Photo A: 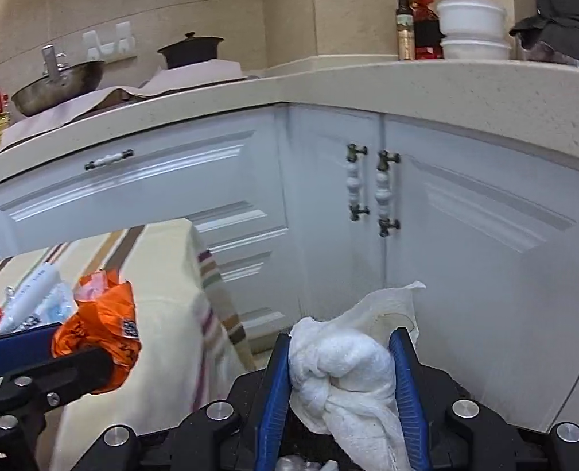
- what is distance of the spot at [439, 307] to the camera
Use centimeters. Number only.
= 41.1
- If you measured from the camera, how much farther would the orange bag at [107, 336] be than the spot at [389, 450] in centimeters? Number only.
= 4.5
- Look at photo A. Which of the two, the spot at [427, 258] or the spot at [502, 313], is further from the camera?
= spot at [427, 258]
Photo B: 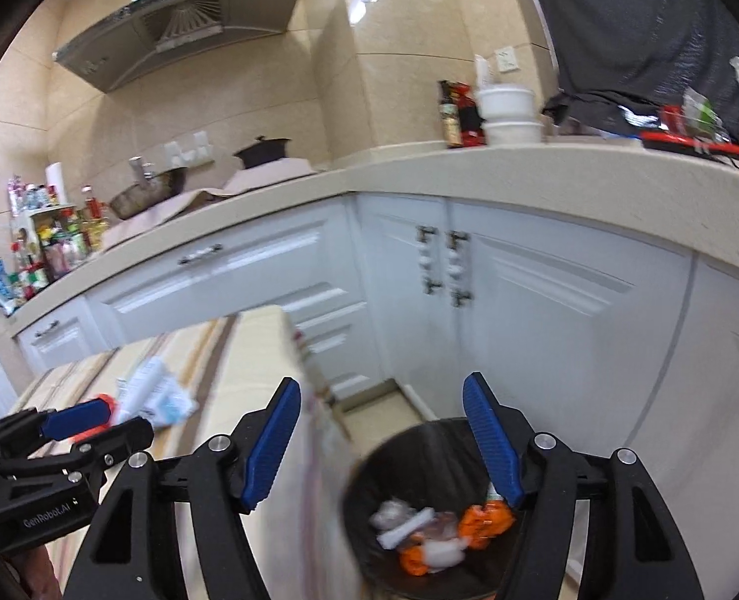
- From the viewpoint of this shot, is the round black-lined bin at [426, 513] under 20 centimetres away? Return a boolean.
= False
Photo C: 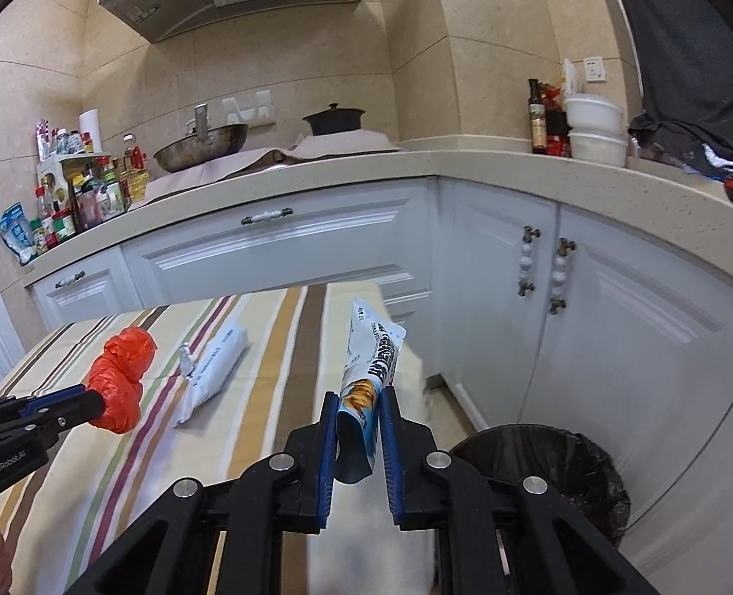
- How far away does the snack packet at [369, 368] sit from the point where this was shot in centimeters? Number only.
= 13.1
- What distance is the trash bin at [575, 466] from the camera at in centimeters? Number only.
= 32.3
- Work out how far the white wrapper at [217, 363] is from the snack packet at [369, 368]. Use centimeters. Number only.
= 19.3
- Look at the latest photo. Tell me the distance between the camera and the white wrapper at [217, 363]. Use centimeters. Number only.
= 26.2
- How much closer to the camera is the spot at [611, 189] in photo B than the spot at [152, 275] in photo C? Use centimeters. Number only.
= 49.7
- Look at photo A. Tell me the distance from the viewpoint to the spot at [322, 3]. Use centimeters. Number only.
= 76.6
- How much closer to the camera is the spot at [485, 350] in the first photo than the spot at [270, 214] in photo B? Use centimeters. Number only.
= 36.2
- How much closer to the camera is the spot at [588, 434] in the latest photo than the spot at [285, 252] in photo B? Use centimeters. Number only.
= 38.0
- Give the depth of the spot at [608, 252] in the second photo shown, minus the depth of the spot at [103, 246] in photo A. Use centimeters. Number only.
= -24.6
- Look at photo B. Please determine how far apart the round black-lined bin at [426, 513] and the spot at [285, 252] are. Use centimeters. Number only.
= 65.0
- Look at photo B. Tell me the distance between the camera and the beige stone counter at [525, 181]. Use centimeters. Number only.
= 24.1
